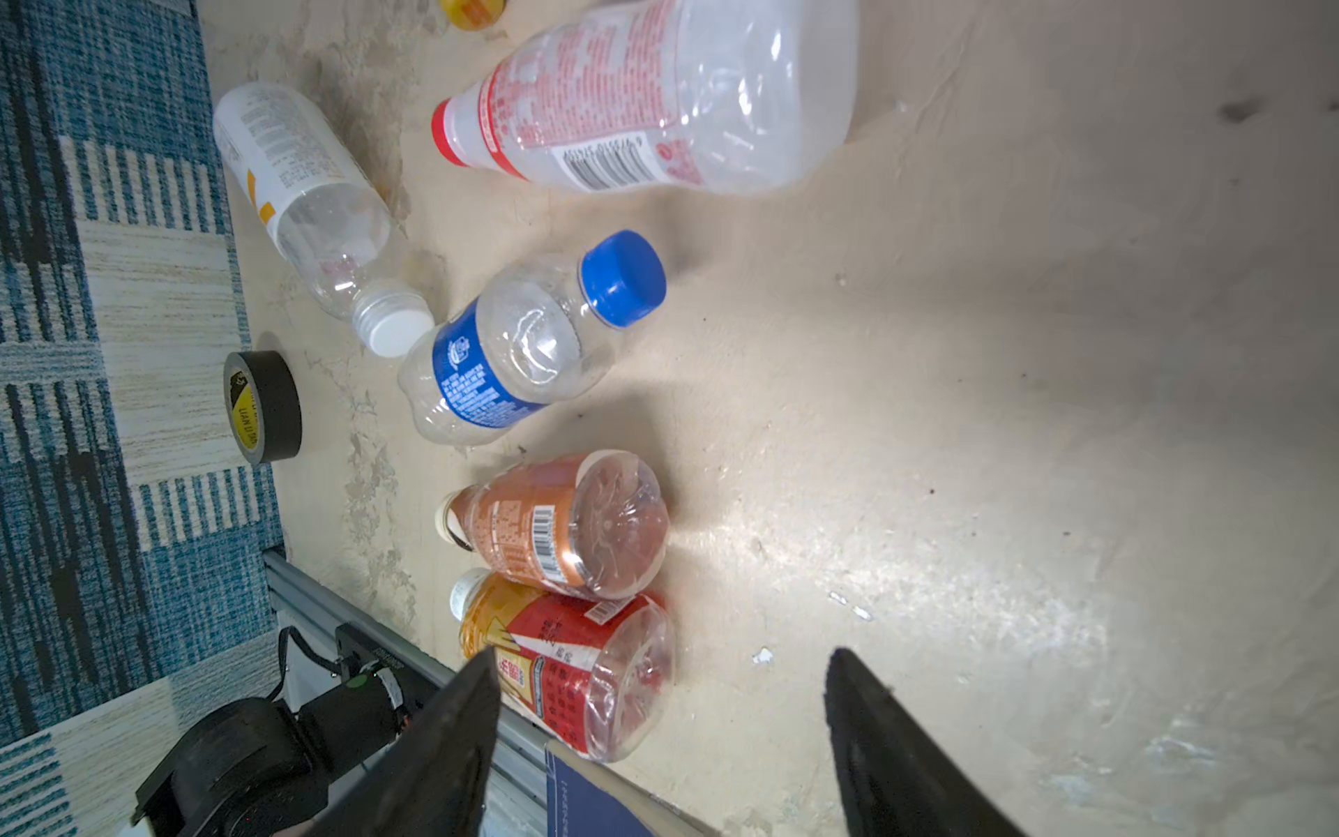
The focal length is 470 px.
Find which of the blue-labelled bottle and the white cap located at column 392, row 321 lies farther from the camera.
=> white cap
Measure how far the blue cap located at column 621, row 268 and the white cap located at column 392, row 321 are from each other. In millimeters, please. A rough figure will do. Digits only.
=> 175
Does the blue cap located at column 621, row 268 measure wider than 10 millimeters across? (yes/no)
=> yes
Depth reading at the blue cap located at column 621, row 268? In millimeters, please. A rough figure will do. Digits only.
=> 167
